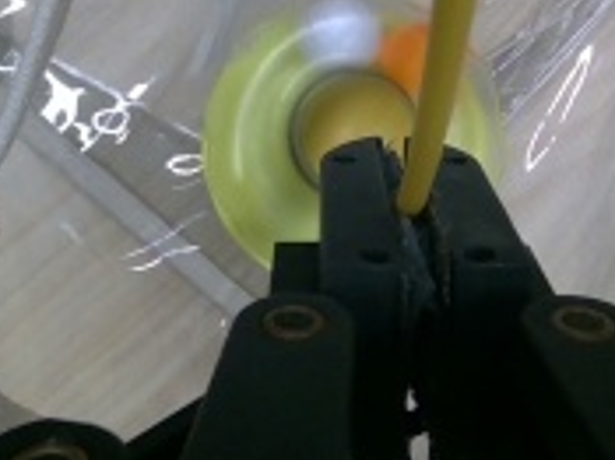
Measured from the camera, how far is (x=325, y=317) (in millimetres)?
77

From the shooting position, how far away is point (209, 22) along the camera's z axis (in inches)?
11.06

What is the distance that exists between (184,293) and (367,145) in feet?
0.548

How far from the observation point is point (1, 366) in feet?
0.975

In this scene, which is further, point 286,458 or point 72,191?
point 72,191

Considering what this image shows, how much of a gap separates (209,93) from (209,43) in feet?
0.060

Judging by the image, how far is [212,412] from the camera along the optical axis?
6.4cm

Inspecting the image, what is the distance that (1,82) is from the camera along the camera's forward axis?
0.279 m

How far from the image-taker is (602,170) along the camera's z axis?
28.7 cm

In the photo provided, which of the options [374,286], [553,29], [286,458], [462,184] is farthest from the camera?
[553,29]

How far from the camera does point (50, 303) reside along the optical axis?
294 mm

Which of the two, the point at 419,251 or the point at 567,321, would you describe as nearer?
the point at 567,321

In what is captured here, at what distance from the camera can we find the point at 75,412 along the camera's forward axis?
0.983 feet

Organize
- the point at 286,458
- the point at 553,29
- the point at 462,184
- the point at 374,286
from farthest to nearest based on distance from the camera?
the point at 553,29 → the point at 462,184 → the point at 374,286 → the point at 286,458

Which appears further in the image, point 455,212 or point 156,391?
point 156,391

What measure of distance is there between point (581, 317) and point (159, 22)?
0.777 ft

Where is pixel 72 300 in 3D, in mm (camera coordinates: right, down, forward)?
(-89, 26, 293)

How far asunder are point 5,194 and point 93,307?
0.054 m

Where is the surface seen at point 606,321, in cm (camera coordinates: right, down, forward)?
(3.0, 0.9, 7.6)

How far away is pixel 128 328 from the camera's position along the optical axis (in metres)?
0.295

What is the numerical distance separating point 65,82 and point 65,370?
0.109 metres

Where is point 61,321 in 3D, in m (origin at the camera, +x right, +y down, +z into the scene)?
(-0.093, 0.034, 0.294)

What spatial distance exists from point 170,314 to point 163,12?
11.4cm
